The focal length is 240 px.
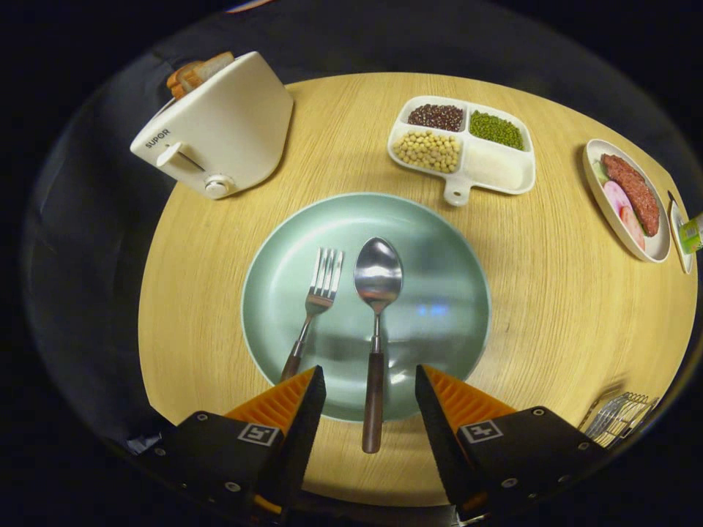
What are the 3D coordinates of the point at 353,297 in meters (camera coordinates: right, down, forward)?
(0.001, 0.033, 0.203)

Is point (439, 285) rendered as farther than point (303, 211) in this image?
No

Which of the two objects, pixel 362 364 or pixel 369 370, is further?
pixel 362 364

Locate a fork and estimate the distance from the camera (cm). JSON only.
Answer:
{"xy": [318, 293], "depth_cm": 20.8}

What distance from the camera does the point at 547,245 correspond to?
0.568 ft

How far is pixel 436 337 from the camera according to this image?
0.17 meters

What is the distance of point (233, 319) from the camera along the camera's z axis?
0.24 meters

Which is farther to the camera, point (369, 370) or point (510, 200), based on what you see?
point (510, 200)

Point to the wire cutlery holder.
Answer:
(619, 418)

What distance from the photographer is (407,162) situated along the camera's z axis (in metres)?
0.22

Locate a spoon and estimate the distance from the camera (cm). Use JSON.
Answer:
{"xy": [378, 304], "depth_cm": 19.4}

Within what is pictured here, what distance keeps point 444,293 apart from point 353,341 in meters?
0.09

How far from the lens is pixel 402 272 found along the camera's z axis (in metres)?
0.20

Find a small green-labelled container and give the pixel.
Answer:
[696, 230]

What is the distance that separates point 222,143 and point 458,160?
0.23m

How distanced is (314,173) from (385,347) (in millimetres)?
223

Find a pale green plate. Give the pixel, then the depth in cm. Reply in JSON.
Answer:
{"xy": [436, 293], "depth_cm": 18.4}

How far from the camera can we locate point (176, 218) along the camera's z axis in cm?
30.8

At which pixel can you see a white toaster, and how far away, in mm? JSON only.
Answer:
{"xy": [216, 131], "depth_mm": 160}

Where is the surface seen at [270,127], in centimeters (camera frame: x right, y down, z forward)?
(-9.9, -18.5, 23.0)

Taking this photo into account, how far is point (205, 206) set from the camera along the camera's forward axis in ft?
0.96

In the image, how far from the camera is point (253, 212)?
26.4cm

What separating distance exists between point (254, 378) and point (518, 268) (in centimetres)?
29.2
